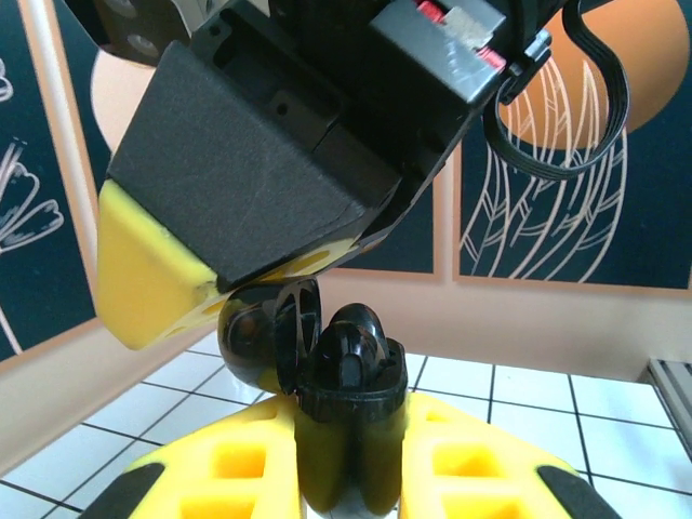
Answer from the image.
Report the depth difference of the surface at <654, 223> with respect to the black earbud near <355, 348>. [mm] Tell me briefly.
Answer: The gap is 497 mm.
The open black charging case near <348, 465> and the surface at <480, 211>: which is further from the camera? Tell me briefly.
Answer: The surface at <480, 211>, by depth.
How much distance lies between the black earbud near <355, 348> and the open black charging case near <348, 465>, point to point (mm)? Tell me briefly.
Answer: About 20 mm apart.
